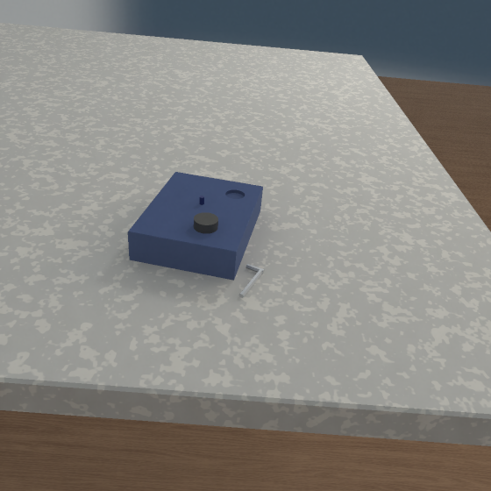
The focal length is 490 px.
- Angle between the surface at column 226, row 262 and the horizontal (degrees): 90
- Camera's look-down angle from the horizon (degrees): 34
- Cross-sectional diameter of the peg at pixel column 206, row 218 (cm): 2.0
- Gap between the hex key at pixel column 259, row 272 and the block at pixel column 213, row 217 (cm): 0.6
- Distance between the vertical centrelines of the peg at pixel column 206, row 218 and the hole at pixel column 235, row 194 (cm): 6.3
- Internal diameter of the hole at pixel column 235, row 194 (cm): 1.8
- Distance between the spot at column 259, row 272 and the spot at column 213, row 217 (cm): 5.7
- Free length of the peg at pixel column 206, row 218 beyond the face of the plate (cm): 0.8
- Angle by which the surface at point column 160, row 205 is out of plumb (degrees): 90
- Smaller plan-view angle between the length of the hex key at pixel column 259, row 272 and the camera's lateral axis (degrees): 64
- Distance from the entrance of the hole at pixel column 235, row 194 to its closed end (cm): 0.3
